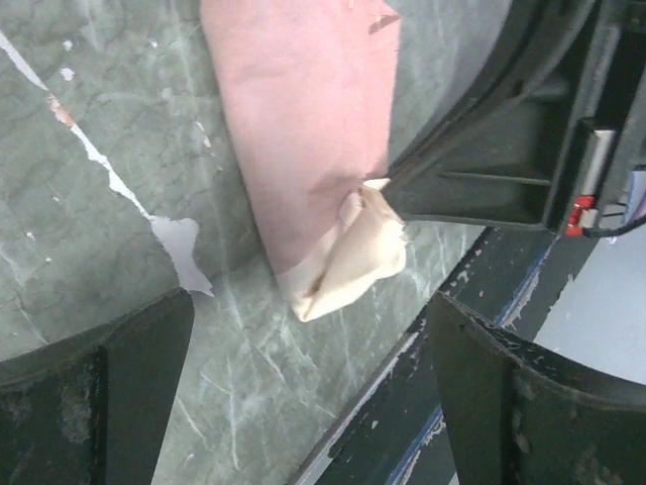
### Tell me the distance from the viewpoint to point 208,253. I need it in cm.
~17.4 centimeters

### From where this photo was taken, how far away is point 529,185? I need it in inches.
~8.0 inches

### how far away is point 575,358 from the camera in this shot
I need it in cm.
~41.8 centimeters

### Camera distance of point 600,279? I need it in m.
~0.435 meters

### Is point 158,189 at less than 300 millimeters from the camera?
yes

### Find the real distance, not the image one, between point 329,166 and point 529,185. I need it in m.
~0.095 meters

